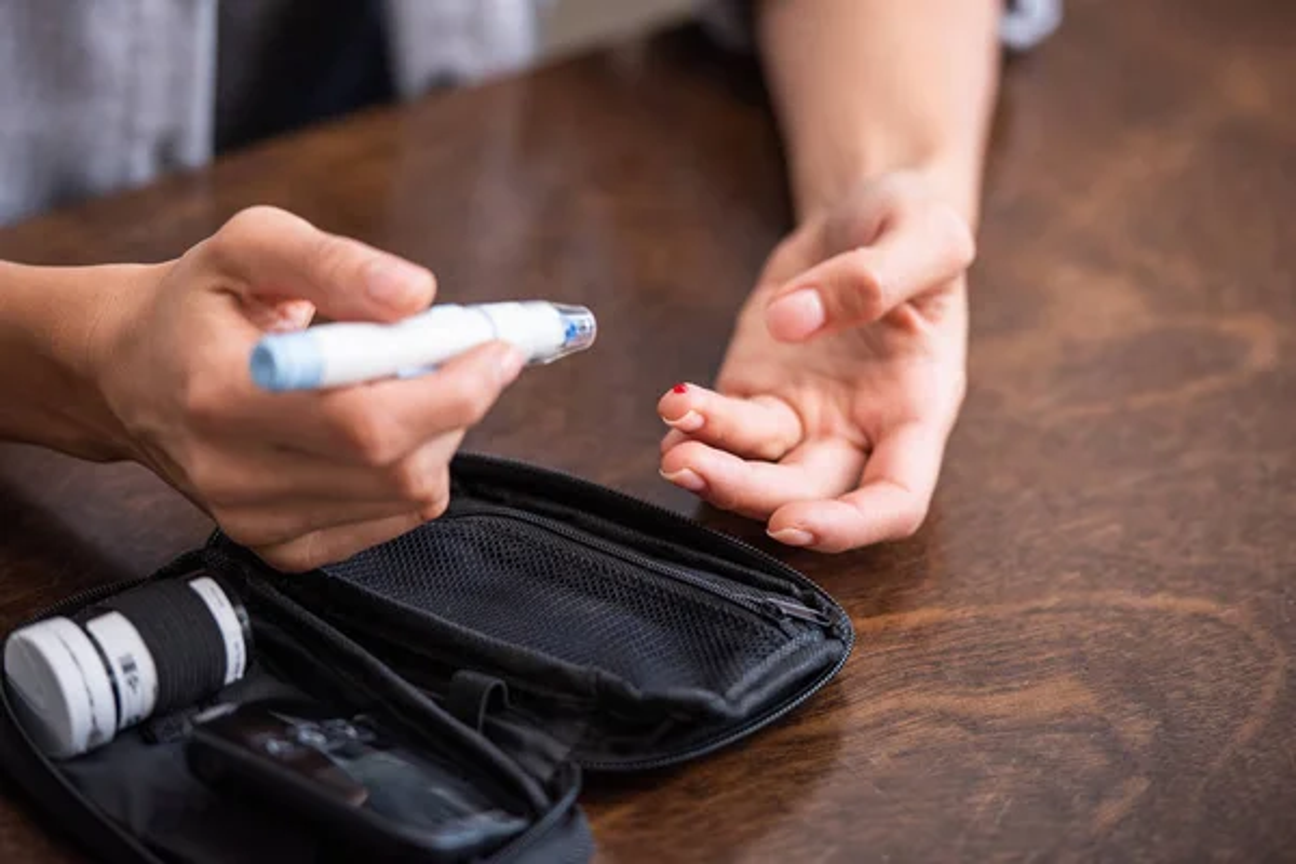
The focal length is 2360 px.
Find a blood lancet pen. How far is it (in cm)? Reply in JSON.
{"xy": [415, 344], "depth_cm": 57.0}
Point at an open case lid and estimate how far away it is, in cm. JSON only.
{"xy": [584, 616], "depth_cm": 61.9}
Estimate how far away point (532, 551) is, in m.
0.640
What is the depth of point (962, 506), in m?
0.721
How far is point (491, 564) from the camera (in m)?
0.638
